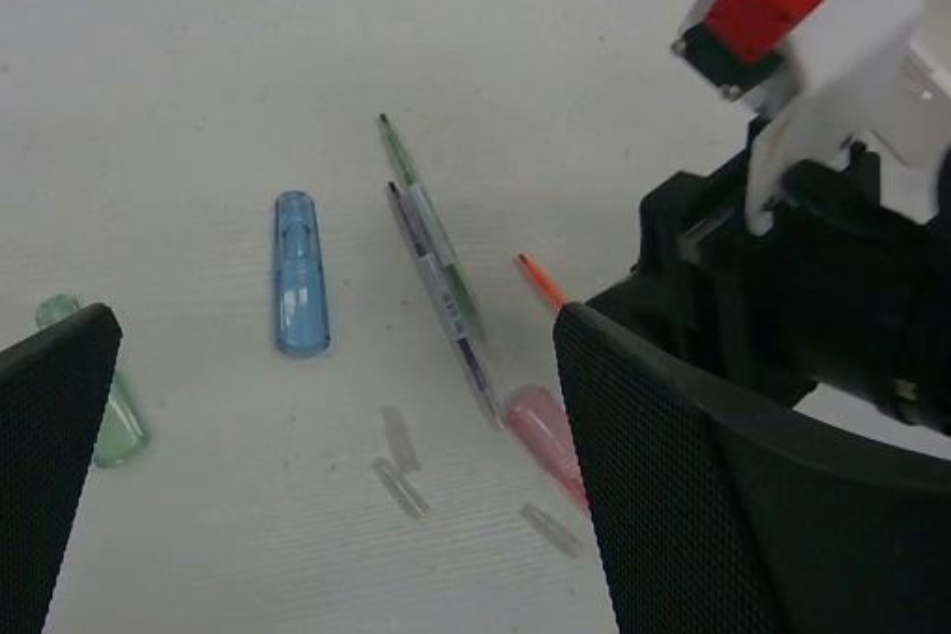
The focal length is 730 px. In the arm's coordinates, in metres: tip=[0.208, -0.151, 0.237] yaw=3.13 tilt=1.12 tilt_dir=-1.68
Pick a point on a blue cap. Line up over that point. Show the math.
Blue cap: at (300, 290)
Spot straight below the gripper: (254, 405)
Offset right in the picture ≈ 0.020 m
Offset up in the picture ≈ 0.056 m
Picture right, in the arm's axes = (cos(yaw), sin(yaw)) = (cos(3.13), sin(3.13)) = (-1.000, 0.012)
Picture up, in the arm's axes = (-sin(yaw), cos(yaw)) = (-0.012, -1.000)
Move = offset right · picture right + offset up · picture up = 0.020 · (-1.000, 0.012) + 0.056 · (-0.012, -1.000) = (-0.021, -0.056) m
Goal = tip + move = (0.208, -0.151) + (-0.021, -0.056) = (0.187, -0.207) m
Distance to move = √((-0.021)² + (-0.056)²) = 0.060 m
Lined up already (within 0.02 m)? 0.060 ≥ 0.02, so no
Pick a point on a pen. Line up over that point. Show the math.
Pen: at (433, 279)
Spot straight below the gripper: (254, 405)
Offset right in the picture ≈ 0.093 m
Offset up in the picture ≈ 0.067 m
Picture right, in the arm's axes = (cos(yaw), sin(yaw)) = (cos(3.13), sin(3.13)) = (-1.000, 0.012)
Picture up, in the arm's axes = (-sin(yaw), cos(yaw)) = (-0.012, -1.000)
Move = offset right · picture right + offset up · picture up = 0.093 · (-1.000, 0.012) + 0.067 · (-0.012, -1.000) = (-0.094, -0.066) m
Goal = tip + move = (0.208, -0.151) + (-0.094, -0.066) = (0.114, -0.217) m
Distance to move = √((-0.094)² + (-0.066)²) = 0.115 m
Lined up already (within 0.02 m)? 0.115 ≥ 0.02, so no
